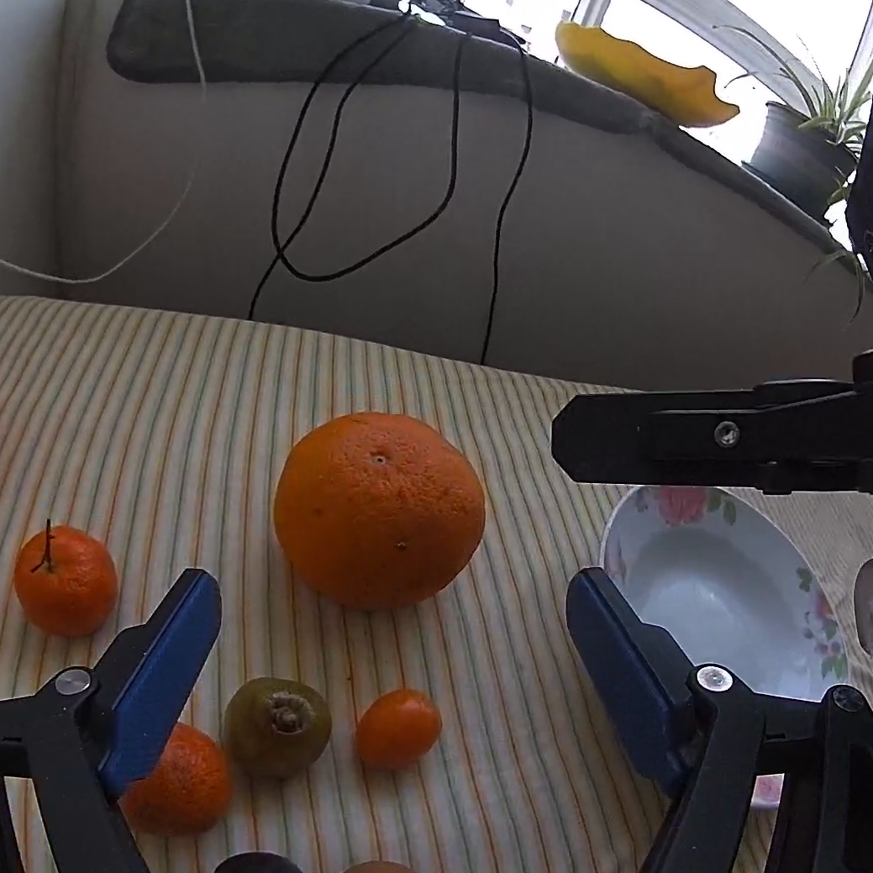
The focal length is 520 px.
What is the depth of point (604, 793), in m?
0.147
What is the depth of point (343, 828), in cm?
12.5
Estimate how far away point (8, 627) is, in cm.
13.5
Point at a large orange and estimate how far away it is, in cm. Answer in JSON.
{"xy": [378, 509], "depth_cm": 16.0}
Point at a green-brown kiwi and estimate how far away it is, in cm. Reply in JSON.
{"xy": [277, 728], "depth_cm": 12.5}
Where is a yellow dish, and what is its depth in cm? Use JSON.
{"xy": [641, 75], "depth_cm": 32.6}
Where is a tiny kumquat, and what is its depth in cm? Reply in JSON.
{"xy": [397, 728], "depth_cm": 14.0}
